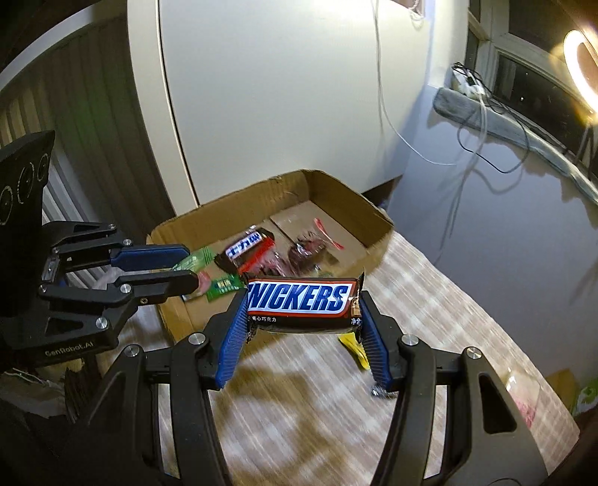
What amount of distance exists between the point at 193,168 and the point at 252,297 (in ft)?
0.896

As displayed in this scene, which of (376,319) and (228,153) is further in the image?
(228,153)

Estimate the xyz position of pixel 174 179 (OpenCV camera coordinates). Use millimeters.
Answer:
(-180, -83, 290)

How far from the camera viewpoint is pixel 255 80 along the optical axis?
27.4 cm

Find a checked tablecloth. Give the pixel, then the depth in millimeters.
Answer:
(429, 307), 241 millimeters

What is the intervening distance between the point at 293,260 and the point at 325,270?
44 millimetres

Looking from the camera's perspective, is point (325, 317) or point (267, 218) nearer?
point (325, 317)

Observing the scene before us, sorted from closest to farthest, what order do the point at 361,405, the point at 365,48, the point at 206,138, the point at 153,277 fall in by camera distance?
1. the point at 153,277
2. the point at 361,405
3. the point at 206,138
4. the point at 365,48

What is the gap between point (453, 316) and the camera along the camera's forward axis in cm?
22.9

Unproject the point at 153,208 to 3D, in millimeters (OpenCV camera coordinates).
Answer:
(-311, -60, 419)

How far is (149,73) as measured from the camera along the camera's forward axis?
7.02 inches

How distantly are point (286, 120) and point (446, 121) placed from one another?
0.457 m

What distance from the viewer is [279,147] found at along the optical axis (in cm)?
37.7

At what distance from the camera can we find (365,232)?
29.9 cm

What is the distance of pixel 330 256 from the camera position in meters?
0.294

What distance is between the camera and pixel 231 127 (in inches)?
11.90

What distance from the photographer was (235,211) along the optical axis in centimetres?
30.6

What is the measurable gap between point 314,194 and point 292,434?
1.071 feet
